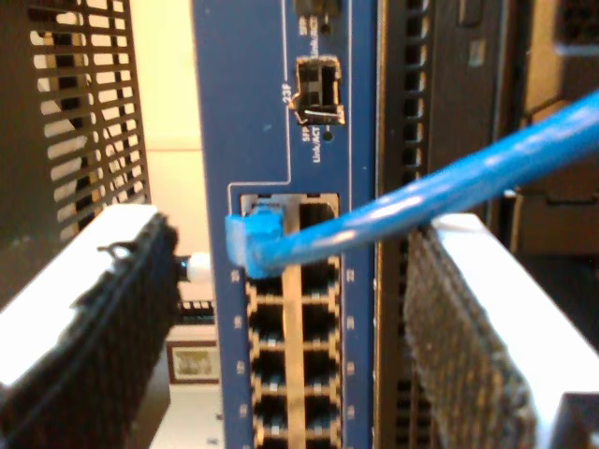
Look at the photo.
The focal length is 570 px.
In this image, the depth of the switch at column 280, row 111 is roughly 142mm.
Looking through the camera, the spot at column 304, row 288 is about 157mm away.
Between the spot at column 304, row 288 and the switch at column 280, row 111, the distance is 49mm.
